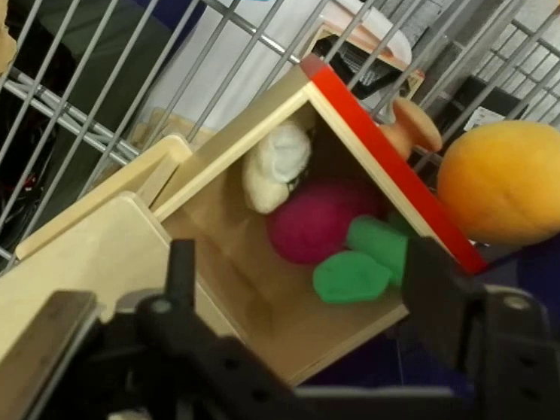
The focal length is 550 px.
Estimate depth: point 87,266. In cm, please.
Somewhere near 25 centimetres.

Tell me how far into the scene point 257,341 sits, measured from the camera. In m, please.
0.30 metres.

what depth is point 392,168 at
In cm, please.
Depth: 25 centimetres.

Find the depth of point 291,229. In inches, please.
About 11 inches from the camera.

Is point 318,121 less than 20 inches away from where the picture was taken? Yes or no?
yes

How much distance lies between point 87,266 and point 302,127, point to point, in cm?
Estimated: 12 centimetres.

